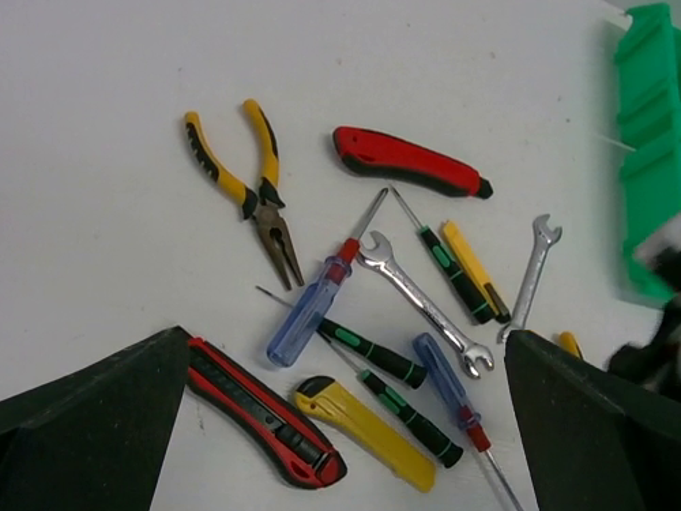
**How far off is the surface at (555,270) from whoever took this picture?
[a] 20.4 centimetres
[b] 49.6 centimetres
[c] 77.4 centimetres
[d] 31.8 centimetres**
b

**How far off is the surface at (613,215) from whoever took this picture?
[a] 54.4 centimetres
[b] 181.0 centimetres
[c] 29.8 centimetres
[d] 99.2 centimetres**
a

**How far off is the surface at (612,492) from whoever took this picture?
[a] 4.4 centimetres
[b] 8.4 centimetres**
b

